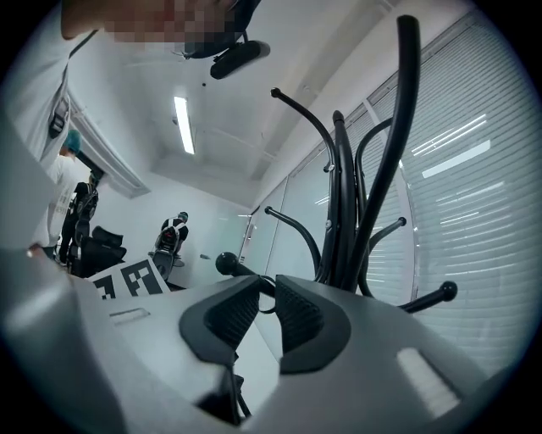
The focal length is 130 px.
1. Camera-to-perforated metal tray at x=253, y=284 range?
I don't see a perforated metal tray.
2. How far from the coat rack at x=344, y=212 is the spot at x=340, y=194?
3.2 cm
